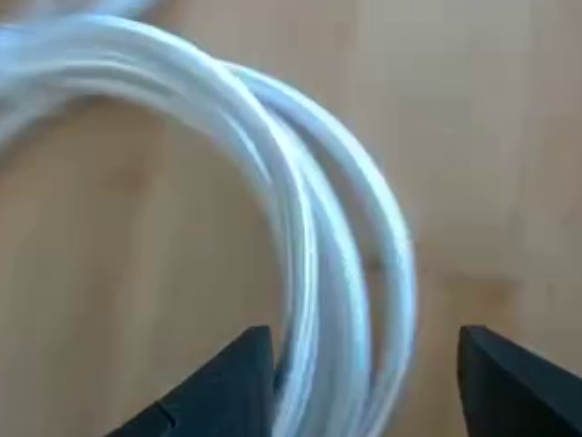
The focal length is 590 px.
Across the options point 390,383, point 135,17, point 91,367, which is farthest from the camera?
point 135,17

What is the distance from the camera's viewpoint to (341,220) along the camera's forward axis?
130mm

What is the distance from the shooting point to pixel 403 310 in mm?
122

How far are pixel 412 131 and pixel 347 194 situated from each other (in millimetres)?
22

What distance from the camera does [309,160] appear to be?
0.14 m

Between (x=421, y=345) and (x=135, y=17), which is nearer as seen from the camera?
(x=421, y=345)

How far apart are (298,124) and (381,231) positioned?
1.27 inches

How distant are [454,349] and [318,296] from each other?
0.03 m

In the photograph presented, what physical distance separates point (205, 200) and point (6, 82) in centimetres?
6.3

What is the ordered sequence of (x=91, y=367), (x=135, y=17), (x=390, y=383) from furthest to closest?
1. (x=135, y=17)
2. (x=91, y=367)
3. (x=390, y=383)

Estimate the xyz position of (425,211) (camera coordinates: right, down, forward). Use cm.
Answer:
(3.0, -0.2, 13.1)

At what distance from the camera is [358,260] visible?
12.7 centimetres

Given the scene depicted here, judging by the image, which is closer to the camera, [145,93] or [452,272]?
[452,272]

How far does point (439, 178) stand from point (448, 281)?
24 millimetres

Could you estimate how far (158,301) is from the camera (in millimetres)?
140

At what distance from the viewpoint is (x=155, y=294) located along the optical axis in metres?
0.14

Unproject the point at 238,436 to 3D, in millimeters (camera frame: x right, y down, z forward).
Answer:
(-7, 28, 74)

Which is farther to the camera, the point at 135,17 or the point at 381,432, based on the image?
the point at 135,17

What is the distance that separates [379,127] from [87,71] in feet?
0.24

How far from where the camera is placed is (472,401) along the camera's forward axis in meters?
0.10

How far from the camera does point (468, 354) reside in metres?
0.11

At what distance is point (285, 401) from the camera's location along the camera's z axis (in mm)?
117

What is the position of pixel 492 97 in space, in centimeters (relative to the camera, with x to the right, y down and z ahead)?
(4.7, -2.8, 13.6)
